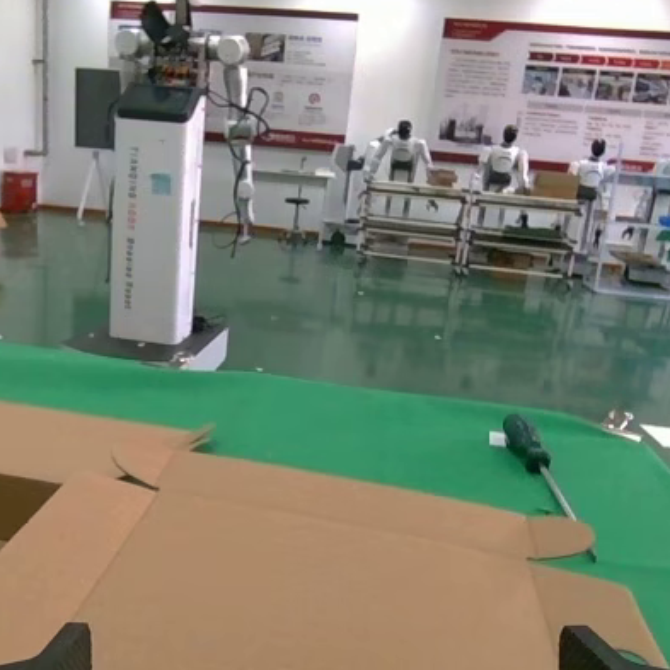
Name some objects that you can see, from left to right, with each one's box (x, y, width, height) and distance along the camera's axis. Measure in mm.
red box: [0, 170, 38, 45]; 6814 mm
white humanoid robot: [363, 119, 70, 98]; 6275 mm
white humanoid robot: [474, 124, 54, 70]; 6299 mm
screwdriver: [503, 414, 94, 149]; 649 mm
brown cardboard box: [530, 172, 50, 27]; 6299 mm
white humanoid robot: [569, 138, 46, 111]; 6165 mm

